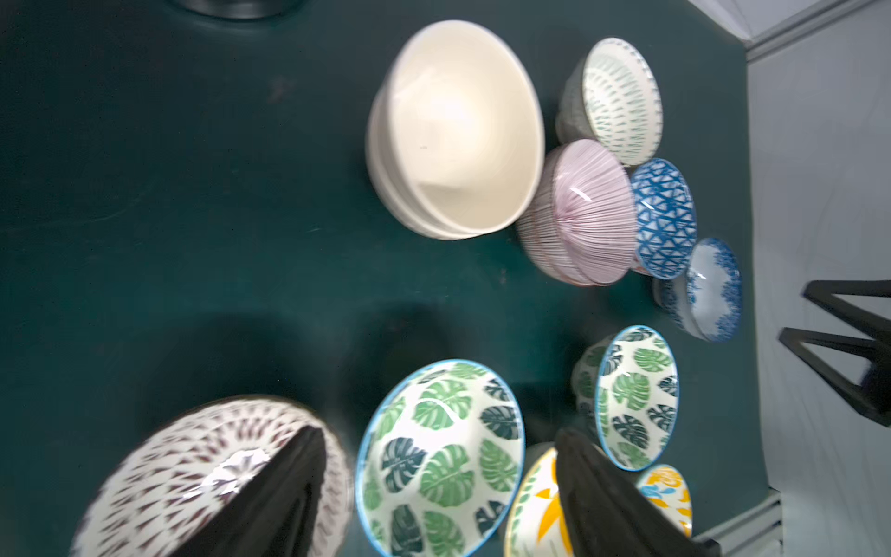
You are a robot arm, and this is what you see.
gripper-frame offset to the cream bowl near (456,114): right: 0.010 metres, up: 0.082 metres and forward: 0.161 metres
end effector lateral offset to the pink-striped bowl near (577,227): right: 0.124 metres
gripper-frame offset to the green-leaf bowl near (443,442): right: 0.002 metres, down: 0.140 metres and forward: 0.104 metres
